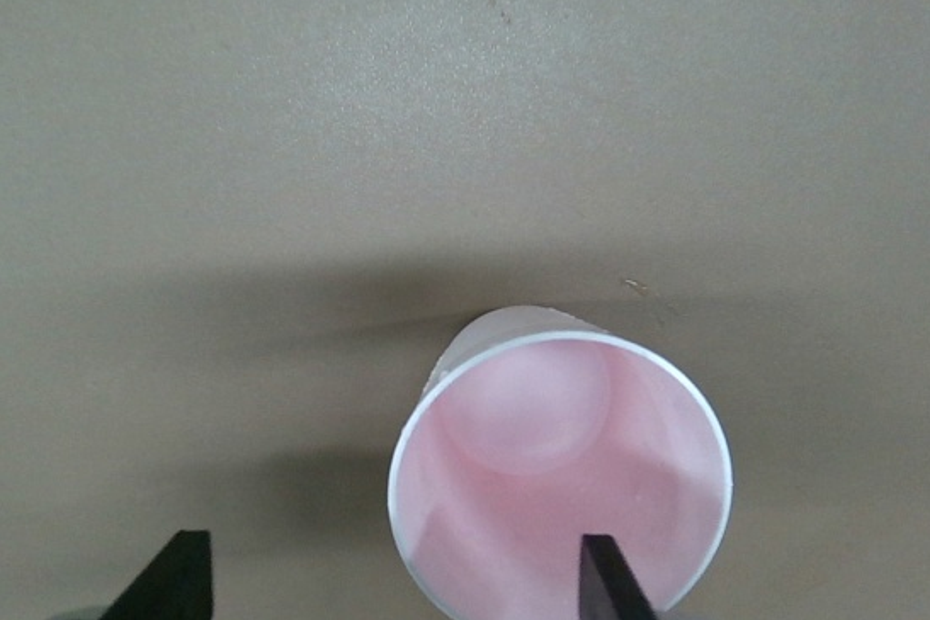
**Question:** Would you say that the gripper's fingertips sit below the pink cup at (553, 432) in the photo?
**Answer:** Yes.

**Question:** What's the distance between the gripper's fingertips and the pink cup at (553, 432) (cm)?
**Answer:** 7.9 cm.

